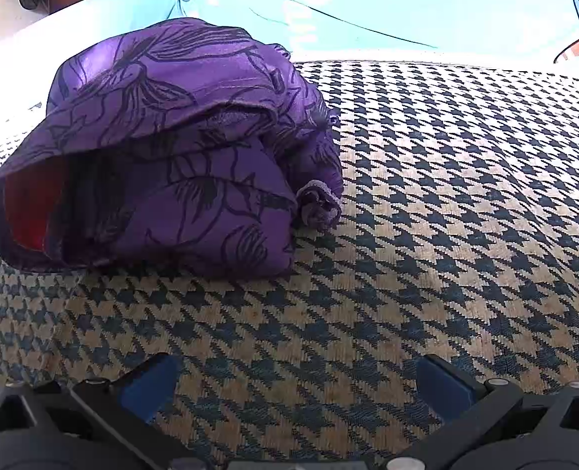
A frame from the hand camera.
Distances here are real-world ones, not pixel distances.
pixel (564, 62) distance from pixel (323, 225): 21.0 inches.
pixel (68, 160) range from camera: 8.7 inches.
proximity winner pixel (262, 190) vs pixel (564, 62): Pixel (262, 190).
